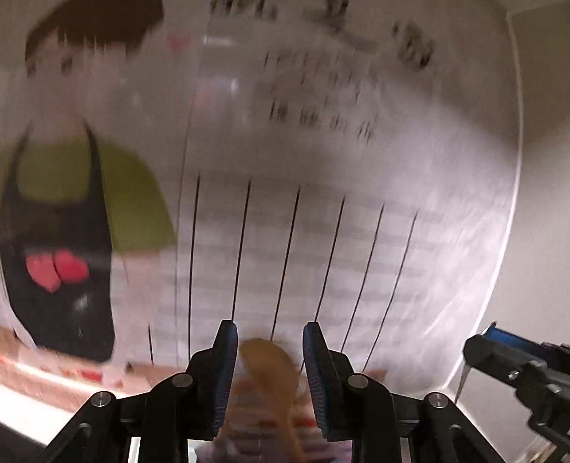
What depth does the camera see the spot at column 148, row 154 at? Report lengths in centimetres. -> Its depth is about 19.6 cm.
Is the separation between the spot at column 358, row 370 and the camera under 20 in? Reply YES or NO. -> YES
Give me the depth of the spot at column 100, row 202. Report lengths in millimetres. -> Looks like 195 mm.
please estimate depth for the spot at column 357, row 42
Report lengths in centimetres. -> Depth: 20.2 cm.
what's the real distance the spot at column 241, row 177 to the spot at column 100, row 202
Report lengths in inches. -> roughly 4.9 in
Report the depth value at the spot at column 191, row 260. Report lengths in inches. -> Estimated at 8.8 in.
